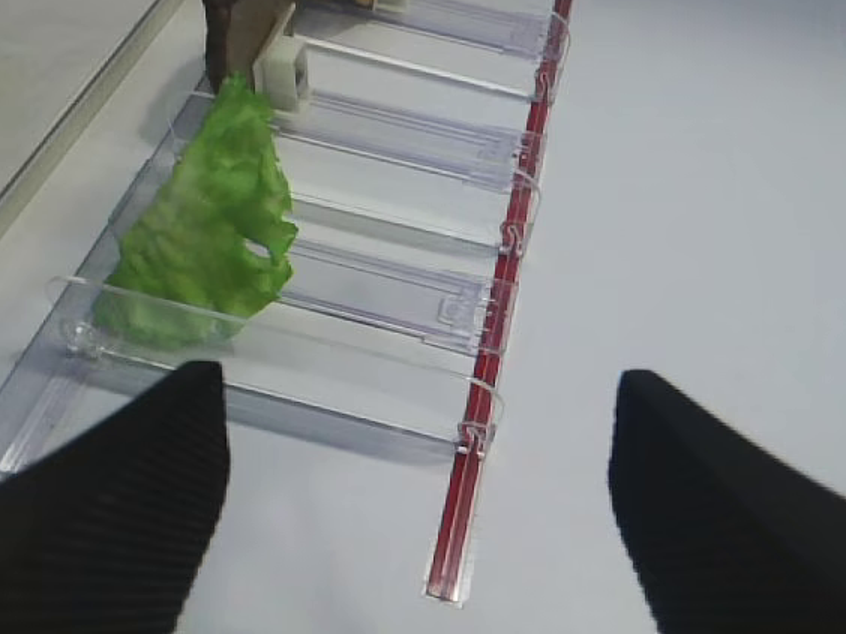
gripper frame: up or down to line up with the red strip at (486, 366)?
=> down
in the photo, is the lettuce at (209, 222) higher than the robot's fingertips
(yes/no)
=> yes
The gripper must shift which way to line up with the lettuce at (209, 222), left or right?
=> left
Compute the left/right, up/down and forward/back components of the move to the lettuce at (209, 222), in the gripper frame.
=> left 8.3 cm, then down 2.4 cm, then forward 16.0 cm
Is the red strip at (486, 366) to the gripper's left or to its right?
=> right
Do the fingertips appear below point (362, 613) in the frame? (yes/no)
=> no
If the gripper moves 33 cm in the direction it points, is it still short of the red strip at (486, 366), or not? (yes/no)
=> no
